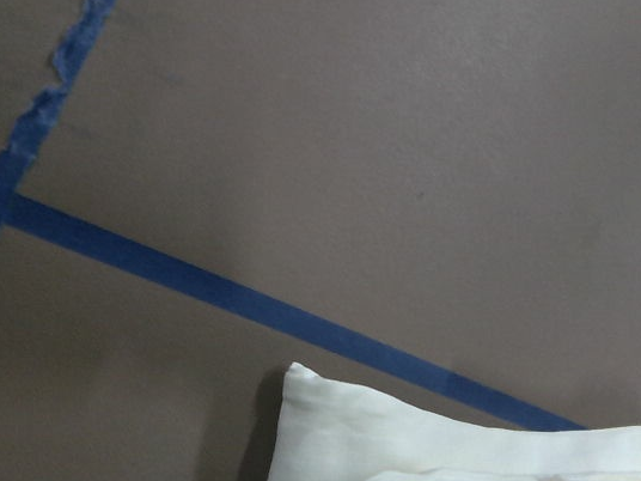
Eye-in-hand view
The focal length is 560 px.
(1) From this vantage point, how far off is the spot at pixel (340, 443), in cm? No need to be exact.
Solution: Approximately 19 cm.
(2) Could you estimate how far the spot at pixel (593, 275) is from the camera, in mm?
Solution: Around 250 mm.
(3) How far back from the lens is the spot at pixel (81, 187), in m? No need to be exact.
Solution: Somewhere near 0.17 m.
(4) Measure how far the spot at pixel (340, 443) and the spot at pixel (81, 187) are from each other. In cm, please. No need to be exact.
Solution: ~12 cm
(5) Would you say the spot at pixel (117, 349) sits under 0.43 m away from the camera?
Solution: Yes
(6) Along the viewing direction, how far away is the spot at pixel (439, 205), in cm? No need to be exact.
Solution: It's roughly 22 cm from the lens.
